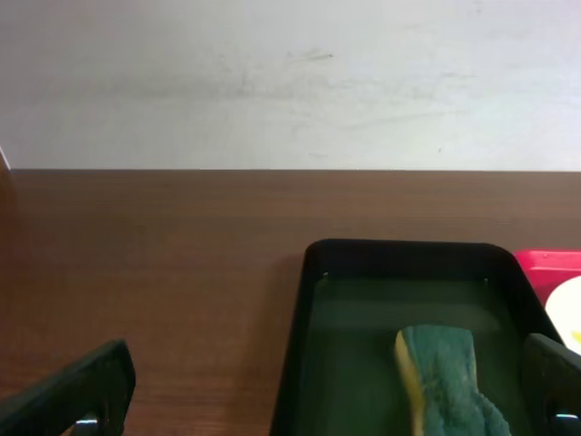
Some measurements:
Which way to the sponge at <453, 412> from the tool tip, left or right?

right

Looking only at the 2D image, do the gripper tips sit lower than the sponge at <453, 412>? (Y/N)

N

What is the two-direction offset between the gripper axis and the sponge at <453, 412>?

right by 2.9 in and down by 5.2 in

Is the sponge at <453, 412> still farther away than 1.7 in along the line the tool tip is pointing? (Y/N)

Y

